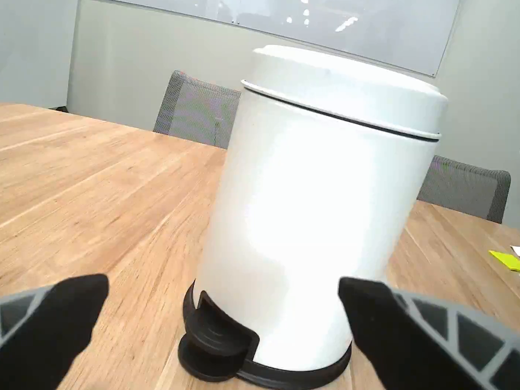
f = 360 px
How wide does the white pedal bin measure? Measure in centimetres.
15.0 centimetres
